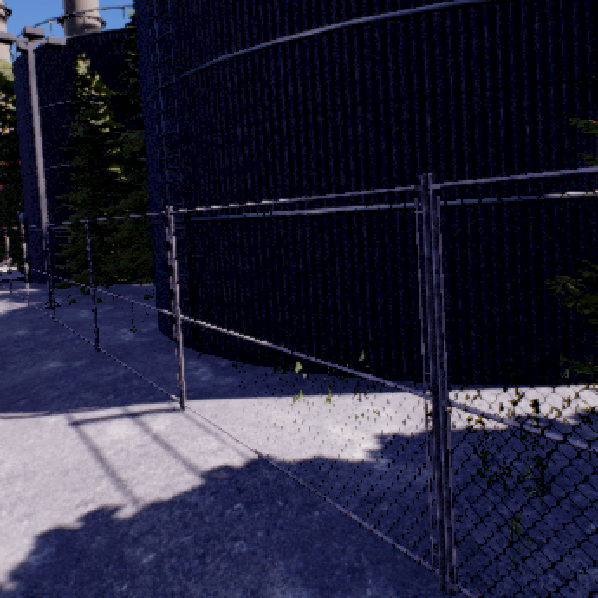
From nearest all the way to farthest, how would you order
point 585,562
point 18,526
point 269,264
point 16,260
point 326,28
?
point 585,562 → point 18,526 → point 326,28 → point 269,264 → point 16,260

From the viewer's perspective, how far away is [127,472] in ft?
23.1

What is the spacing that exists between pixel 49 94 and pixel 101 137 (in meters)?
5.38

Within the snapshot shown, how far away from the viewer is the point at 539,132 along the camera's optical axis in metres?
8.52

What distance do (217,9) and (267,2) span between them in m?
1.29

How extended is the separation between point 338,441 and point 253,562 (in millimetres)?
2573

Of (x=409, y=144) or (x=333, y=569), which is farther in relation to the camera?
(x=409, y=144)

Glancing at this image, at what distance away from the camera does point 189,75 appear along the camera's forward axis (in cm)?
1122

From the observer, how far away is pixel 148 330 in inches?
600

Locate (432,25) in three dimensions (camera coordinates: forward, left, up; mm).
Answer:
(8530, -2104, 4373)

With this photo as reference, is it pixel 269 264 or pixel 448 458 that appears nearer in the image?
pixel 448 458

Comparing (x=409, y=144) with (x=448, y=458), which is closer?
(x=448, y=458)

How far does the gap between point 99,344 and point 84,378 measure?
9.64 ft

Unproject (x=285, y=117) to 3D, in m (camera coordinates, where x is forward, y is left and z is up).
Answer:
(9.76, 0.27, 3.33)

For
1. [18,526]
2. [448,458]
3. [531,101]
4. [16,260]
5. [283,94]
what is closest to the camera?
[448,458]

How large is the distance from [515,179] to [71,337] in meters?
13.7

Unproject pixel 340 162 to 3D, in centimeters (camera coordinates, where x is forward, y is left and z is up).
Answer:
(943, -70, 240)

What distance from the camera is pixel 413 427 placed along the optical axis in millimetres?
7712

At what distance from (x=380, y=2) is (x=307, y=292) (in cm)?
505

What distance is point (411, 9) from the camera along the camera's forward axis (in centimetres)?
857

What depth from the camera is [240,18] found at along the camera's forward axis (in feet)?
32.8

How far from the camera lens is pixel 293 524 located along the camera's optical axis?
5518 mm

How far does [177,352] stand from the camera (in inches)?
341
